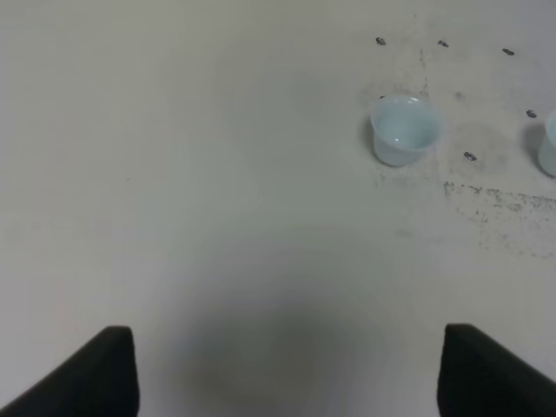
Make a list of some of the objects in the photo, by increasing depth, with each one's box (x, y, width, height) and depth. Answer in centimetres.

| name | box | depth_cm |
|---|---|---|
| light blue cup | [538, 111, 18, 65] | 46.4 |
| light blue cup | [371, 96, 70, 71] | 46.6 |

